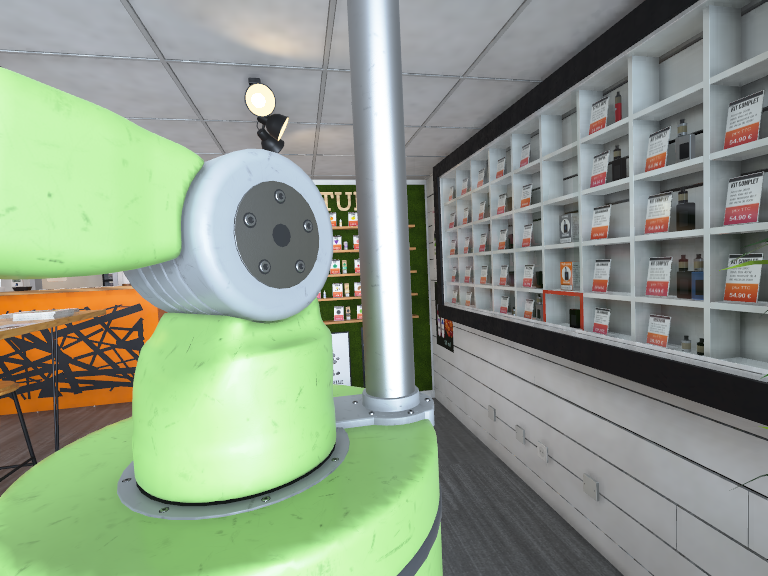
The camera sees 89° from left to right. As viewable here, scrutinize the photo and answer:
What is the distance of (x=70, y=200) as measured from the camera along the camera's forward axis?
0.193 meters

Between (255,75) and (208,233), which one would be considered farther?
(255,75)

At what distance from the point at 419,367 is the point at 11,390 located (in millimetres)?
2884

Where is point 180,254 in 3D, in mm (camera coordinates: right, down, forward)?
(-129, -21, 249)

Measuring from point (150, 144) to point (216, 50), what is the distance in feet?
4.941

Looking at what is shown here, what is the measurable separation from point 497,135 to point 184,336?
83.47 inches

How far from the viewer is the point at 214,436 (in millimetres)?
251

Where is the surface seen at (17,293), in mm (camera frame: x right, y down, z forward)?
(-3534, 53, 3797)

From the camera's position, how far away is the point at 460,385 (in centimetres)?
317.1

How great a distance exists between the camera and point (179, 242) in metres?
0.239

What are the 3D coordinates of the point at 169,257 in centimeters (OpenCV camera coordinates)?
(-13.0, -1.8, 23.8)

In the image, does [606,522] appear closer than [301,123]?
Yes

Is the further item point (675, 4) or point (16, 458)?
point (16, 458)

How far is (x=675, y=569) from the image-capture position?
1.358 metres

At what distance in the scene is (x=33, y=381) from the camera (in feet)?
12.738

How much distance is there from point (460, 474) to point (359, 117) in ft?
8.070

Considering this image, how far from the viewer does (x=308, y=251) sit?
12.02 inches

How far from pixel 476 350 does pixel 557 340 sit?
1.181 meters

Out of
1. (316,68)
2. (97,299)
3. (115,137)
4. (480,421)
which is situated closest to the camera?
(115,137)

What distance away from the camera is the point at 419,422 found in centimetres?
37.5

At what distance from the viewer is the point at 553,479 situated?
201.8 cm

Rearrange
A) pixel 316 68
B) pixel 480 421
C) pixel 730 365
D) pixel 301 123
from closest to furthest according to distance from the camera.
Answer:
pixel 730 365, pixel 316 68, pixel 301 123, pixel 480 421

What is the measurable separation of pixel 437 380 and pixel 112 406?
329.3cm
